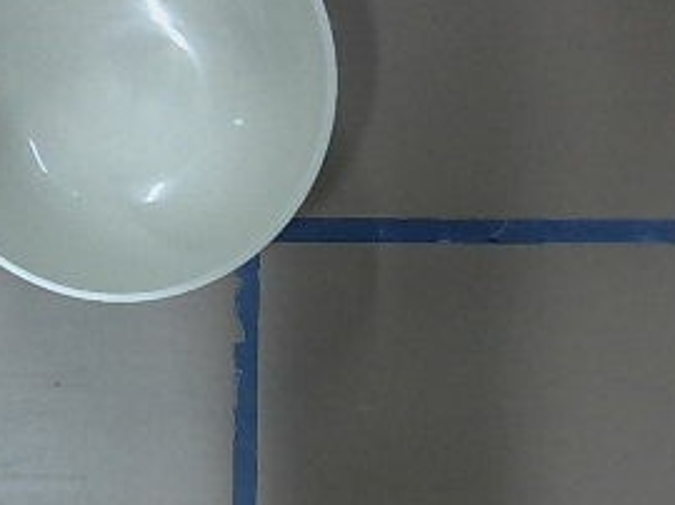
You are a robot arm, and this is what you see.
> If I'm looking through this camera, how far away is pixel 41,481? Round it.
Close to 0.49 meters.
> Give me the depth of pixel 531,316. Round it.
Somewhere near 0.50 meters.
> From this vantage point, how far off is pixel 531,303? Round it.
I'd say 0.50 meters.
> What is the depth value of pixel 473,103? Round it.
0.49 meters.
> Find the distance between pixel 461,146 and the camera. Round it.
Maybe 0.49 meters.
